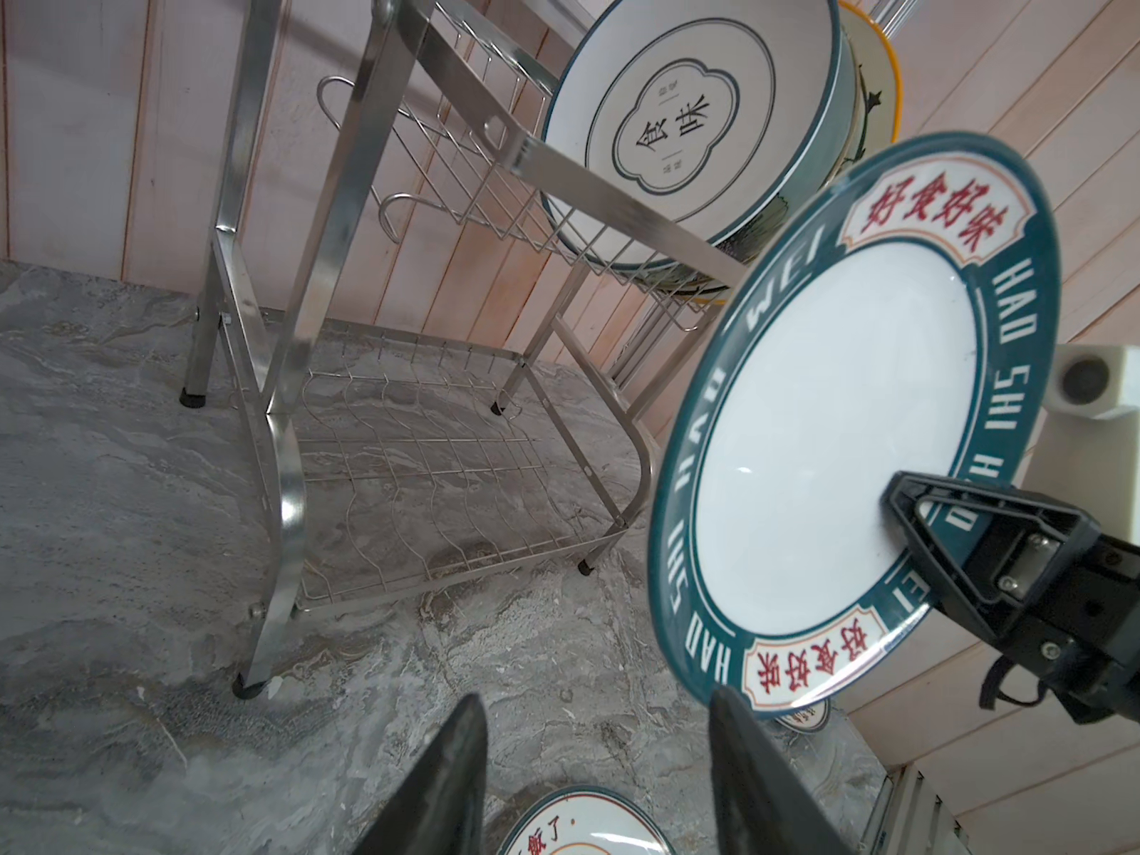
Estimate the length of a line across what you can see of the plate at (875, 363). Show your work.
True span ≈ 19.2 cm
Edge pixels: (690, 689), (1015, 154)
Apparent span = sqrt((1015 - 690)^2 + (689 - 154)^2) = 626 px
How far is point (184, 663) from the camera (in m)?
0.28
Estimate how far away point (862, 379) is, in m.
0.18
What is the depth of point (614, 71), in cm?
33.8
